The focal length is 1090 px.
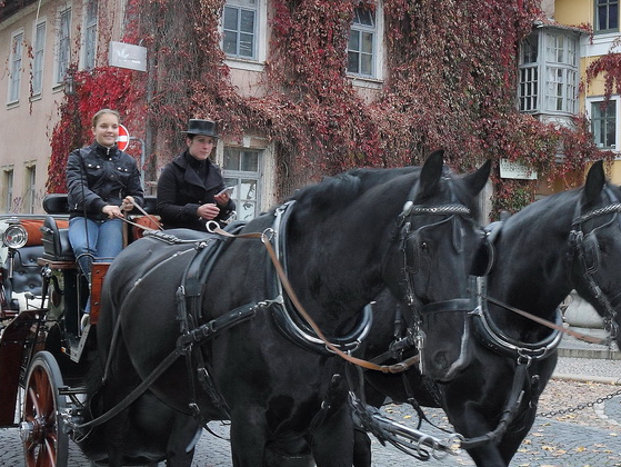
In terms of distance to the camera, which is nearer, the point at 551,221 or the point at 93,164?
the point at 551,221

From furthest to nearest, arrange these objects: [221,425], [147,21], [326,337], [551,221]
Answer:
1. [147,21]
2. [221,425]
3. [551,221]
4. [326,337]

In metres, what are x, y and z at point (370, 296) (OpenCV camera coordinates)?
(0.25, 0.26, 4.55)

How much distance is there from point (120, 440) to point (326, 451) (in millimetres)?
2002

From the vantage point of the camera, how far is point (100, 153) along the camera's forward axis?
288 inches

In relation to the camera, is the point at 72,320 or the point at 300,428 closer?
the point at 300,428

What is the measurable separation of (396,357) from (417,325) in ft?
4.45

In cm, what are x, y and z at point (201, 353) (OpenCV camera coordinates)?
(-50, 55, 517)

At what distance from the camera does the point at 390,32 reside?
24.7 meters

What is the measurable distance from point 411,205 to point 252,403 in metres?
1.16

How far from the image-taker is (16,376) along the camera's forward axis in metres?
7.70

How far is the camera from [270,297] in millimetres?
4722

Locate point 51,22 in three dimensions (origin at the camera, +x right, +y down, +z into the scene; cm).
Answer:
(-601, -492, 2573)

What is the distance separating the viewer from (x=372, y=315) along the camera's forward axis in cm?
514

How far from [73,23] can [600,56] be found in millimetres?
14060

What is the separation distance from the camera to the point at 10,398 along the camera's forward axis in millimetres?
7666

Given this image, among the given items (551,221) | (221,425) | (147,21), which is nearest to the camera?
(551,221)

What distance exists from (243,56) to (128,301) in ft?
55.3

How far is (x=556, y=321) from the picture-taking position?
18.6 feet

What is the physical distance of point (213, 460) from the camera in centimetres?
810

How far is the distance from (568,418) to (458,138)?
15529 mm

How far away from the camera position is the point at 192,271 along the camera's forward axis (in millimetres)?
5357

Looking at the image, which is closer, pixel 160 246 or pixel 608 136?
pixel 160 246
